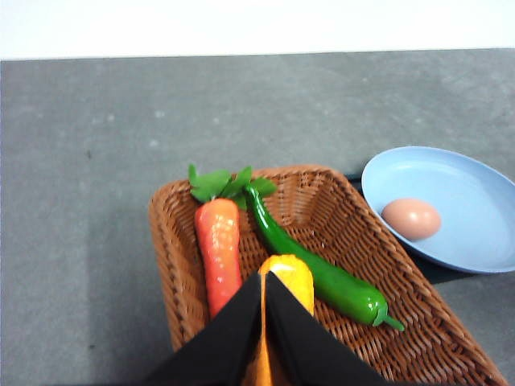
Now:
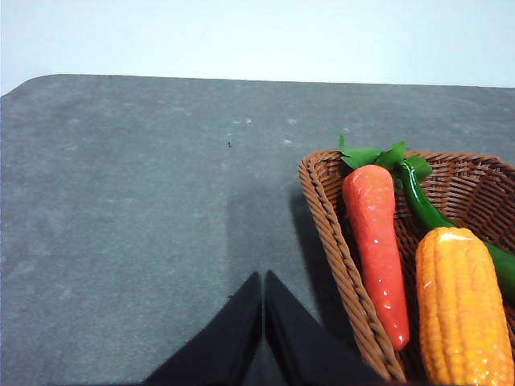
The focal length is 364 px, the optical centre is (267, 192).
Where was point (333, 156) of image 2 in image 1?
[185, 186]
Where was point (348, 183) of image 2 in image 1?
[196, 219]
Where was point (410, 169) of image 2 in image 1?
[255, 194]
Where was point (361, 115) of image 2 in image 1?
[231, 100]
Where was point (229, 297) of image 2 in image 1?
[90, 347]
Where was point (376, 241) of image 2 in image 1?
[219, 279]
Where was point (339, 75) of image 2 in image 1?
[210, 47]
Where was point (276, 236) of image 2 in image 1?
[139, 267]
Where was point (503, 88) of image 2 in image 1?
[366, 52]
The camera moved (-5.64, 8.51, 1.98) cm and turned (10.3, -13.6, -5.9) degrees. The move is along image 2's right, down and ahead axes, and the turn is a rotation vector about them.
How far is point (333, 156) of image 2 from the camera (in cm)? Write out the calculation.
In image 1: (185, 186)
Lens distortion: small
Corrected for the turn = (185, 186) rotated by (-10.3, 13.6, 5.9) degrees = (270, 248)
Parallax in y = 248 - 156 = 92 px
Pixels from centre = 248 - 192 = 56 px
Depth = (focal length * move down - pixels from centre * move ahead) / parallax = (364 * 8.51 - 56 * 1.98) / 92 = (3097.64 - 110.88) / 92 = 2986.76 / 92 = 32.5 cm
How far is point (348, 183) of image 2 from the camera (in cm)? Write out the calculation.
In image 1: (196, 219)
Lens distortion: small
Corrected for the turn = (196, 219) rotated by (-10.3, 13.6, 5.9) degrees = (277, 282)
Parallax in y = 282 - 183 = 99 px
Pixels from centre = 282 - 192 = 90 px
Depth = (focal length * move down - pixels from centre * move ahead) / parallax = (364 * 8.51 - 90 * 1.98) / 99 = (3097.64 - 178.2) / 99 = 2919.44 / 99 = 29.5 cm
